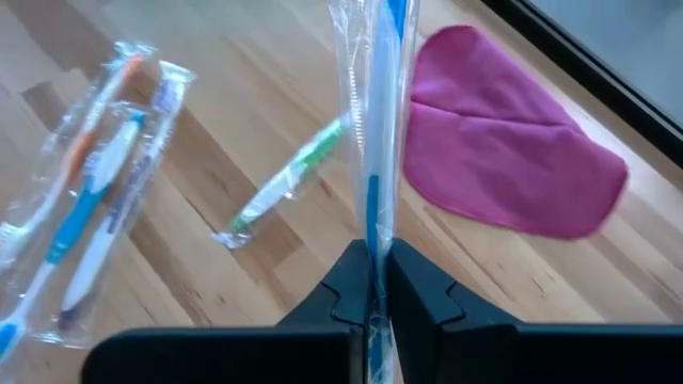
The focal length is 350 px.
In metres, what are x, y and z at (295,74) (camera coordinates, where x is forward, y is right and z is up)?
(0.306, -0.047, 0.104)

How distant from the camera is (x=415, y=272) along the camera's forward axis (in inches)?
3.12

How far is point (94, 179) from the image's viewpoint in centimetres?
23.9

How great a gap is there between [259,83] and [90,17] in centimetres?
15.7

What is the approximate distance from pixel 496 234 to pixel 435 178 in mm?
66

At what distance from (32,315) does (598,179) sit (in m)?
0.417

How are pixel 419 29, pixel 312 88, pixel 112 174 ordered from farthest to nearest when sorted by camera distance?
pixel 419 29
pixel 312 88
pixel 112 174

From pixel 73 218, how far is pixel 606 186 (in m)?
0.406

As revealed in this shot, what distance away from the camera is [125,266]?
0.227 metres

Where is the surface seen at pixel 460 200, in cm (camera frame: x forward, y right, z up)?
(28.3, 9.1, -0.7)

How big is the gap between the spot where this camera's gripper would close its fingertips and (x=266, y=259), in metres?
0.154

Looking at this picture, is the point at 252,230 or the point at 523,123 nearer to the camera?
the point at 252,230

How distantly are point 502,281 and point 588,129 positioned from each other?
18.8 cm

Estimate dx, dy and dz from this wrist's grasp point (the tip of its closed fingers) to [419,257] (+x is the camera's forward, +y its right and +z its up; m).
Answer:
(-0.020, 0.008, 0.001)

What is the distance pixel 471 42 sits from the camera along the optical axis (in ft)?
1.084

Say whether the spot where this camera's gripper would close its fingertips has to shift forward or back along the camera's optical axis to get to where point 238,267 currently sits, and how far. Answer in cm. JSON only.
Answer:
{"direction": "forward", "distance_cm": 13.0}

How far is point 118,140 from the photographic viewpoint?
25.3 centimetres

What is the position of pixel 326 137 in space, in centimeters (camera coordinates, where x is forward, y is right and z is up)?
(28.7, -1.9, 4.5)

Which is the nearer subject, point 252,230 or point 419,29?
point 252,230

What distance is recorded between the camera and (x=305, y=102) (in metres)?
0.297

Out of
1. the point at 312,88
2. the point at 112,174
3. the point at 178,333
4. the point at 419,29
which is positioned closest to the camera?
the point at 178,333

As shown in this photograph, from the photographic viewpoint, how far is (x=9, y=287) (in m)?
0.211

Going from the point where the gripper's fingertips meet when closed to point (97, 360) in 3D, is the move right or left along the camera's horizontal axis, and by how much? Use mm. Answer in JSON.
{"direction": "left", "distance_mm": 36}

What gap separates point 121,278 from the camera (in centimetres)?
22.4

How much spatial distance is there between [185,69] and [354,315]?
0.970ft

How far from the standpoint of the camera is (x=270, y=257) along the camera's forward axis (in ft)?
0.803

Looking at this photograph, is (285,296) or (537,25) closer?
(285,296)
